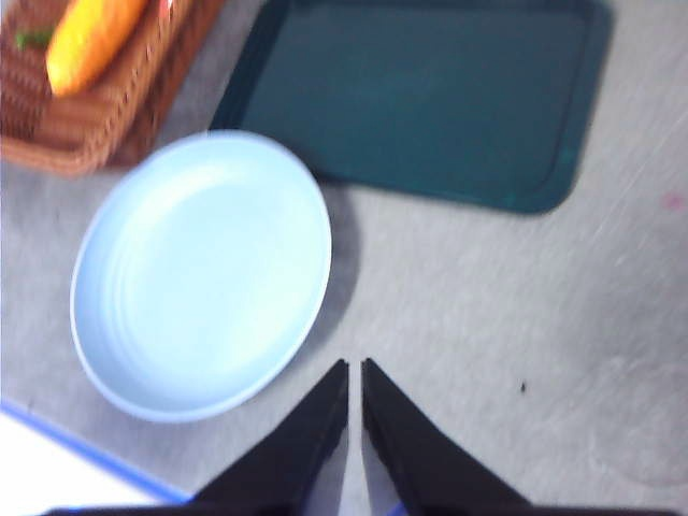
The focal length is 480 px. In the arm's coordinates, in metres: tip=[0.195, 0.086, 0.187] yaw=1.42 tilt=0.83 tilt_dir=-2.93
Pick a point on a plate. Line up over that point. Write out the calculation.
Plate: pixel (199, 274)
Spot straight below the gripper: (459, 418)
Error right in the picture ≈ -0.176 m
Error up in the picture ≈ 0.100 m
Picture right, in the arm's axes = (cos(yaw), sin(yaw)) = (cos(1.42), sin(1.42)) = (0.150, 0.989)
Picture up, in the arm's axes = (-sin(yaw), cos(yaw)) = (-0.989, 0.150)
Move = error right × picture right + error up × picture up = -0.176 × (0.150, 0.989) + 0.100 × (-0.989, 0.150) = (-0.125, -0.159) m
Target = tip + move = (0.195, 0.086) + (-0.125, -0.159) = (0.070, -0.073) m
Length of the move = √((-0.125)² + (-0.159)²) = 0.202 m
Already lined up (within 0.02 m)? 0.202 ≥ 0.02, so no
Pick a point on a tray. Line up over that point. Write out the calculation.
Tray: pixel (430, 97)
Spot straight below the gripper: (459, 418)
Error right in the picture ≈ -0.002 m
Error up in the picture ≈ 0.207 m
Picture right, in the arm's axes = (cos(yaw), sin(yaw)) = (cos(1.42), sin(1.42)) = (0.150, 0.989)
Picture up, in the arm's axes = (-sin(yaw), cos(yaw)) = (-0.989, 0.150)
Move = error right × picture right + error up × picture up = -0.002 × (0.150, 0.989) + 0.207 × (-0.989, 0.150) = (-0.205, 0.029) m
Target = tip + move = (0.195, 0.086) + (-0.205, 0.029) = (-0.010, 0.115) m
Length of the move = √((-0.205)² + 0.029²) = 0.207 m
Already lined up (within 0.02 m)? 0.207 ≥ 0.02, so no
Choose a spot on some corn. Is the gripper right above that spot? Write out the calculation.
Corn: pixel (91, 37)
Spot straight below the gripper: (459, 418)
Error right in the picture ≈ -0.264 m
Error up in the picture ≈ 0.294 m
Picture right, in the arm's axes = (cos(yaw), sin(yaw)) = (cos(1.42), sin(1.42)) = (0.150, 0.989)
Picture up, in the arm's axes = (-sin(yaw), cos(yaw)) = (-0.989, 0.150)
Move = error right × picture right + error up × picture up = -0.264 × (0.150, 0.989) + 0.294 × (-0.989, 0.150) = (-0.330, -0.217) m
Target = tip + move = (0.195, 0.086) + (-0.330, -0.217) = (-0.135, -0.131) m
Length of the move = √((-0.330)² + (-0.217)²) = 0.395 m
Lined up (within 0.02 m)? 0.395 ≥ 0.02, so no
